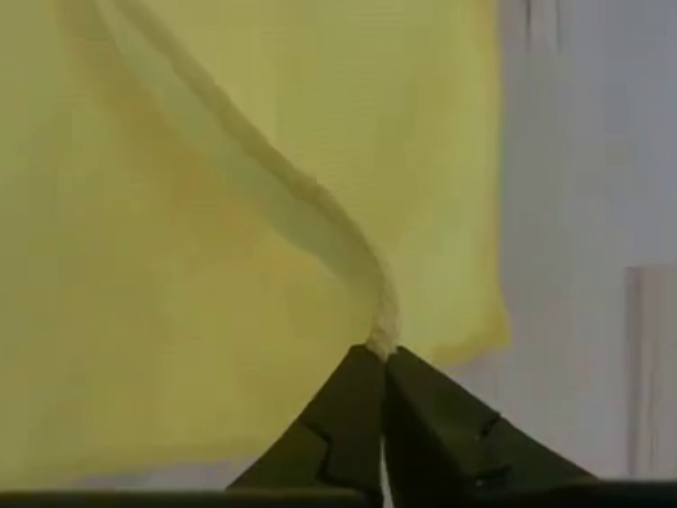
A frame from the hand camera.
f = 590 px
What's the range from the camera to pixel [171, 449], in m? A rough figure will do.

About 0.17 m

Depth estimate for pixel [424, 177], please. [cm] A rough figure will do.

About 18 cm

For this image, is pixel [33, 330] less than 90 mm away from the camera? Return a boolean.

False

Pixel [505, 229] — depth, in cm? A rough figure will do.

About 19 cm

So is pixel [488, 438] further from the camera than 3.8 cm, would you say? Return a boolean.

True

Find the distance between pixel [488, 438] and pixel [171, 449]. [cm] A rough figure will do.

About 13 cm

